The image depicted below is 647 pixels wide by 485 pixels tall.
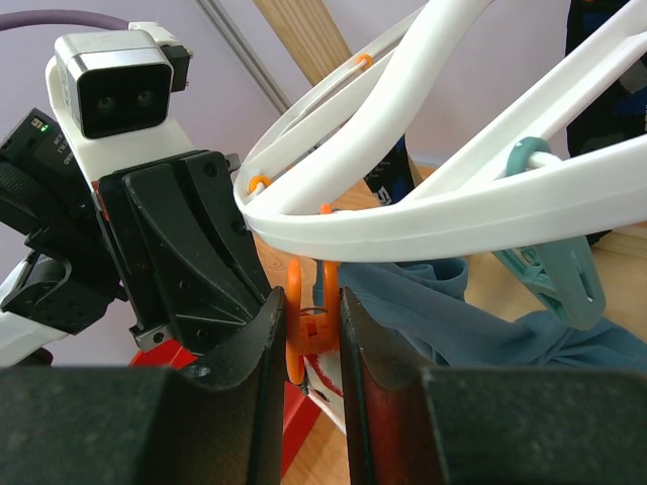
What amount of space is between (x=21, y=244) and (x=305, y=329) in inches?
31.89

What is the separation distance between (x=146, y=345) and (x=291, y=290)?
0.116 meters

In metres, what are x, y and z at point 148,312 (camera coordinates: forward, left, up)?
(0.206, 0.090, -0.038)

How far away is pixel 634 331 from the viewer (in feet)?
1.533

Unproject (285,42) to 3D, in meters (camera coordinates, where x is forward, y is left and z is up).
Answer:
(0.320, 0.028, 0.163)

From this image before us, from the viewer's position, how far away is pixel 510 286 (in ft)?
1.897

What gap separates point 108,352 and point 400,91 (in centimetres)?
96.1

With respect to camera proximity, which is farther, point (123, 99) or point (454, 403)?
point (123, 99)

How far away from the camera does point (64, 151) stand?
0.226 m

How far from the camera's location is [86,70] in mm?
154

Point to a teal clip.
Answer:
(556,274)

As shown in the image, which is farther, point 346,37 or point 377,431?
point 346,37

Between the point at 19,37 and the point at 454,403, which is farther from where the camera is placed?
the point at 19,37

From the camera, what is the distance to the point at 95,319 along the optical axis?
292 mm

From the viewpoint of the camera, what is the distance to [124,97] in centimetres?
17.5

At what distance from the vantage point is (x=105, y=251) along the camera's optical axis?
0.275 m

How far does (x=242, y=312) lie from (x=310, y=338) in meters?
0.053

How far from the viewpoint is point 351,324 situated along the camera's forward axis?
0.335 feet
